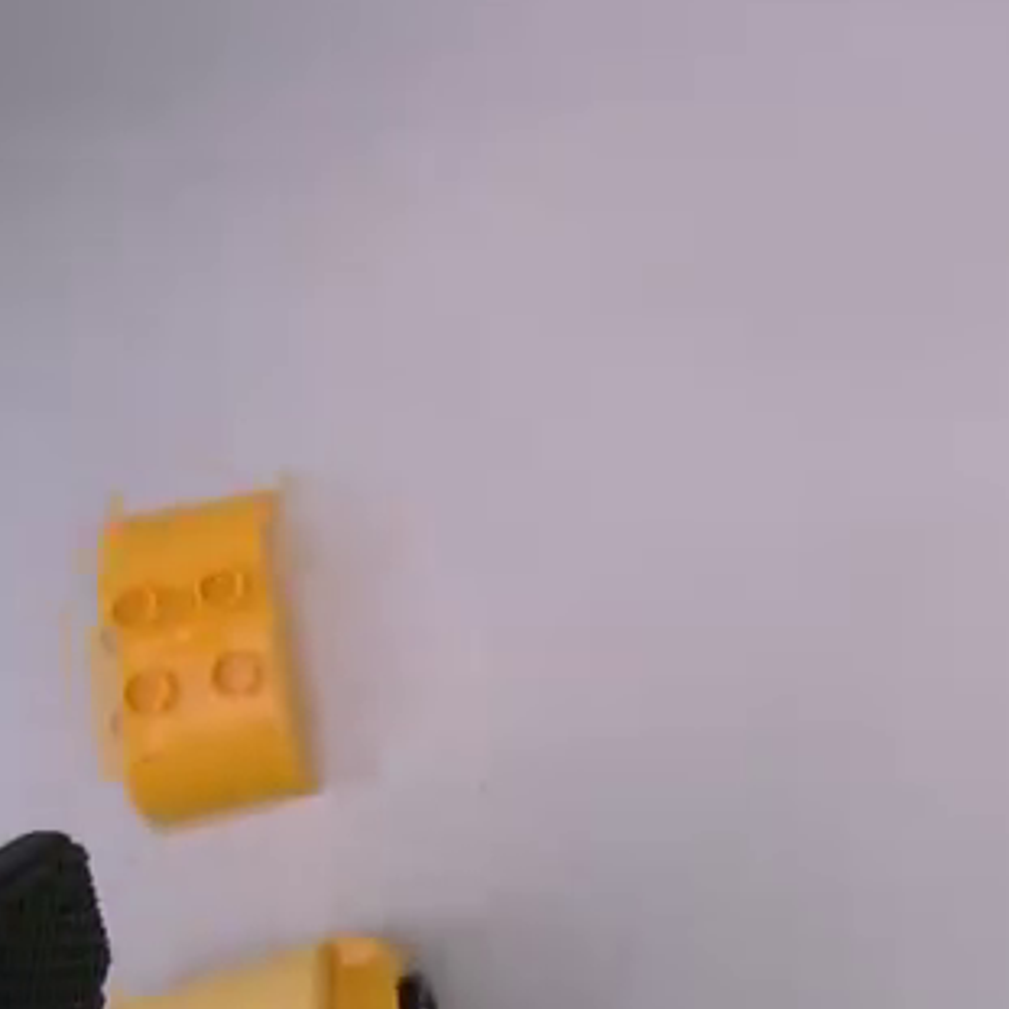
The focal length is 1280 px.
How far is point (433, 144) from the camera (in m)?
0.296
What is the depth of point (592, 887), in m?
0.255
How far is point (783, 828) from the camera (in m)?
0.261
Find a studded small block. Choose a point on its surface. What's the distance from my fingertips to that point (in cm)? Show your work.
Where the fingertips would meet: pixel (707, 900), depth ~ 9.5 cm
Studded small block: pixel (212, 650), depth ~ 24.0 cm
Forward = object depth - fingertip depth = 24.0 - 9.5 = 14.5 cm
Right of the fingertips ~ -9.3 cm
Down from the fingertips ~ 0.6 cm
Distance = sqrt(forward**2 + right**2 + down**2) = sqrt(14.5**2 + (-9.3)**2 + 0.6**2) = 17.2 cm
